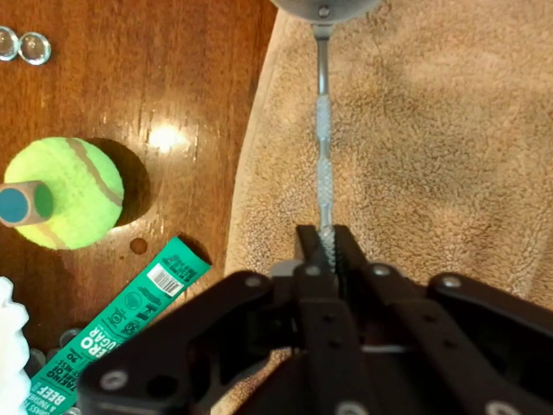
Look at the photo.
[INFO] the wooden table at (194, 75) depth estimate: 10.1 inches
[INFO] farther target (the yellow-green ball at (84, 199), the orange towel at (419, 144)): the orange towel
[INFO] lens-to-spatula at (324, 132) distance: 7.0 inches
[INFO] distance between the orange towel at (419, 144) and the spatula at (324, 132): 4.1 inches
